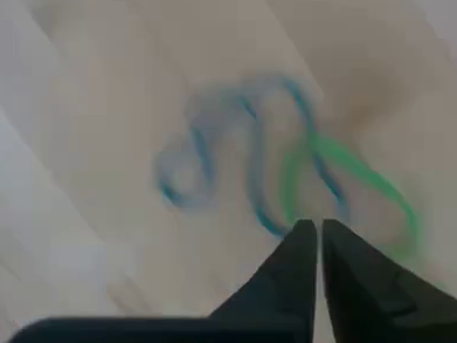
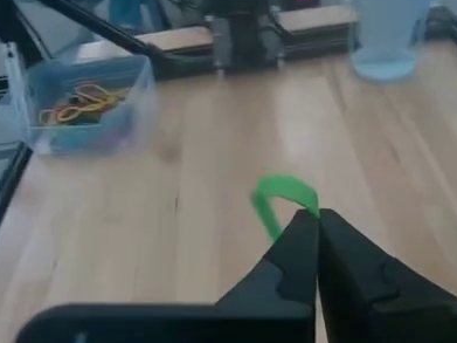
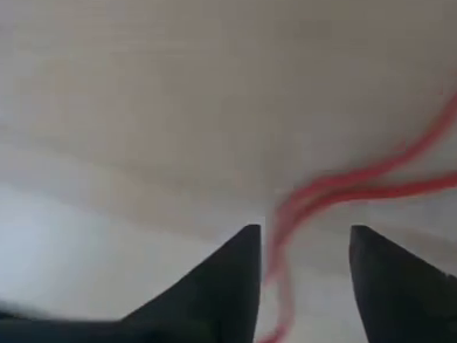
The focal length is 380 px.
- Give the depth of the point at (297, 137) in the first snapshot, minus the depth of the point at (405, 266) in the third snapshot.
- 9.2 centimetres
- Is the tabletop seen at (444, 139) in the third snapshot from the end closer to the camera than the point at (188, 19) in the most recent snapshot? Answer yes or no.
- no
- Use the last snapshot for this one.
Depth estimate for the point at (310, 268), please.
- 13.7 centimetres
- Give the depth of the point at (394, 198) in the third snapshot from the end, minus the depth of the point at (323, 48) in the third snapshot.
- 6.4 centimetres
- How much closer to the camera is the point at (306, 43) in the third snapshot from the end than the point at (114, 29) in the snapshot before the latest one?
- 48.1 centimetres
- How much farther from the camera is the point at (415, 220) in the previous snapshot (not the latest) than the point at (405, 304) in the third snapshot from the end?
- 34.8 centimetres
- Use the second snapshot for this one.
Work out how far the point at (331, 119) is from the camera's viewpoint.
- 54.8 centimetres
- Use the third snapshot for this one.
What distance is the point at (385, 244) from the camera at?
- 8.3 centimetres
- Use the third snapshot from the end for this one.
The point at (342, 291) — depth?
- 7.2 centimetres
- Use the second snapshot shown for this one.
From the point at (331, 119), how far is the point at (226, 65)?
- 22.2 centimetres
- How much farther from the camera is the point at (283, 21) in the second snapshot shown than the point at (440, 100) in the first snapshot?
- 60.3 centimetres
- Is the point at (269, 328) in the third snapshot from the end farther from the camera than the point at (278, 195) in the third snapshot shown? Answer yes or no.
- no
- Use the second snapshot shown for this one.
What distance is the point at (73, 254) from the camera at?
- 46.3 centimetres
